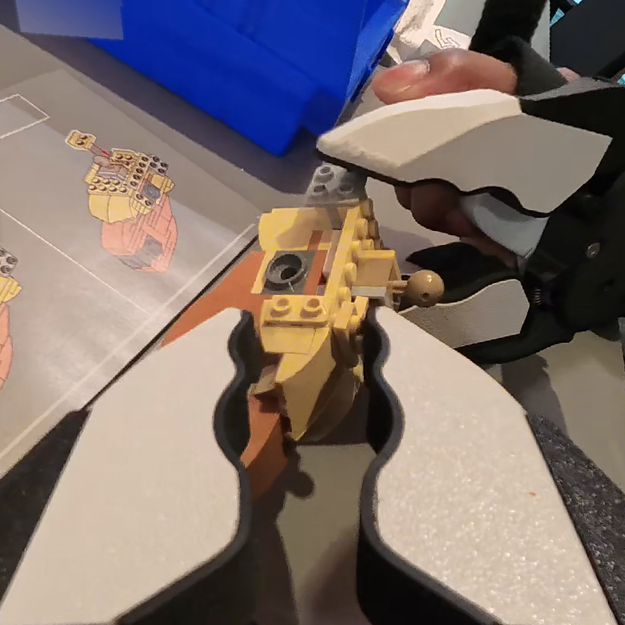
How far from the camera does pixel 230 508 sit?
0.242 feet

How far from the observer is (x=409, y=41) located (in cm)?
47.9

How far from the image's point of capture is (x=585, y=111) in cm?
16.7

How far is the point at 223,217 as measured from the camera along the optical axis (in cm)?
26.9

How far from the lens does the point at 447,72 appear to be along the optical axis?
17.5cm

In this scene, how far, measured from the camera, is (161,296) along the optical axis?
8.79 inches

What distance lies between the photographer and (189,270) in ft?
0.784

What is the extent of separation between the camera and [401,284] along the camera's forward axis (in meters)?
0.155

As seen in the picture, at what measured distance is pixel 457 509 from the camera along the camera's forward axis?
2.91 inches
